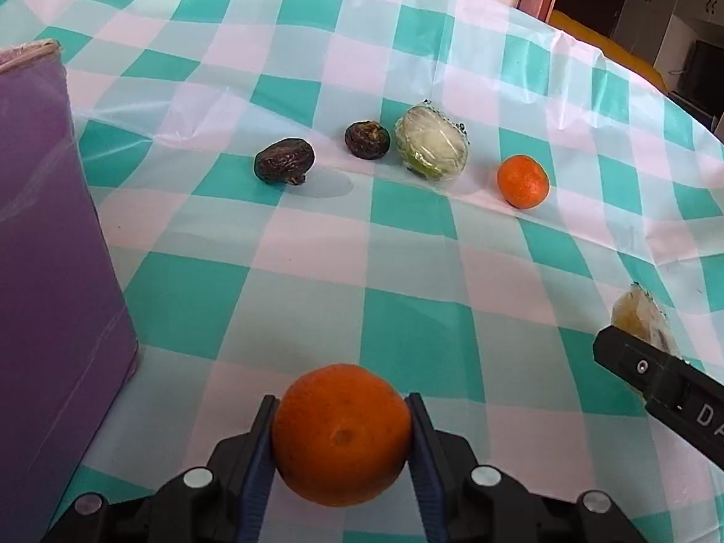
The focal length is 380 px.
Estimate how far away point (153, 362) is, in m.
0.140
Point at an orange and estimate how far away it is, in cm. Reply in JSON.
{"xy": [340, 431], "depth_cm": 9.3}
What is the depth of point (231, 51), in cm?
28.0
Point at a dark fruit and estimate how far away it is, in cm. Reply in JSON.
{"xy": [368, 138], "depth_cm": 27.3}
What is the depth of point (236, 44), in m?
0.280
